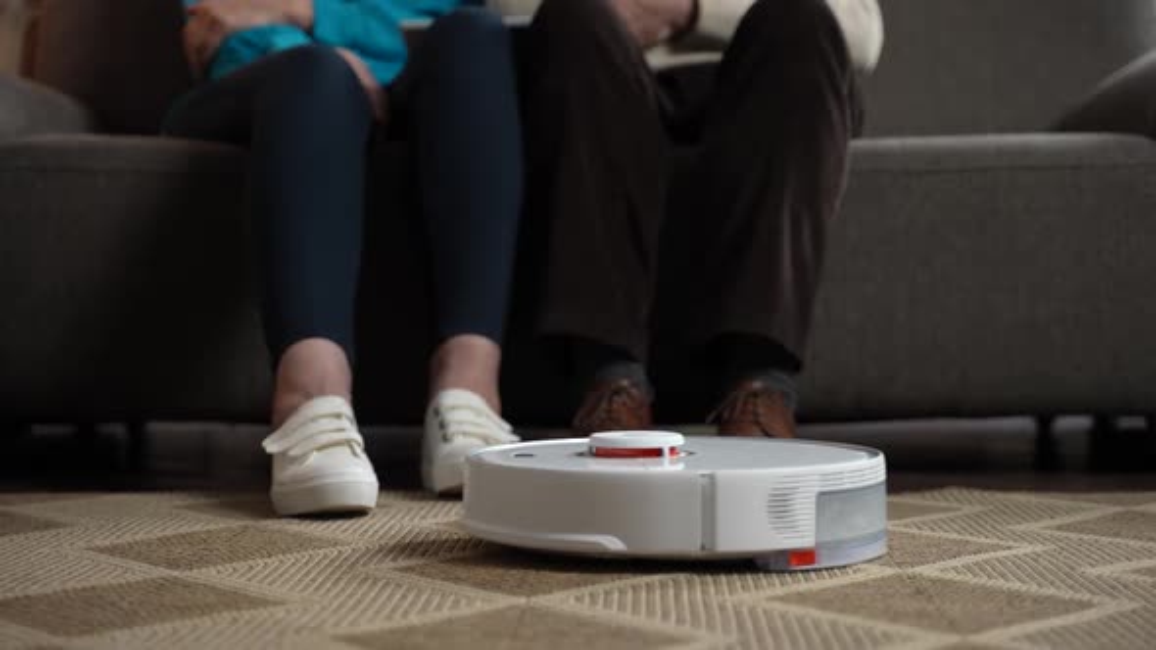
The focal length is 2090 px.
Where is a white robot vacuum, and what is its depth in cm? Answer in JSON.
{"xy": [682, 498], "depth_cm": 177.2}
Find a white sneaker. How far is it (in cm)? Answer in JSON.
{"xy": [320, 463], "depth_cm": 208.3}
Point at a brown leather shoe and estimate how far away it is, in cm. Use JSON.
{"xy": [755, 412], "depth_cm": 228.8}
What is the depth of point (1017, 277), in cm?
252.9
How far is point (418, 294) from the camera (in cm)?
252.7
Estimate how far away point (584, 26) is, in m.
2.379
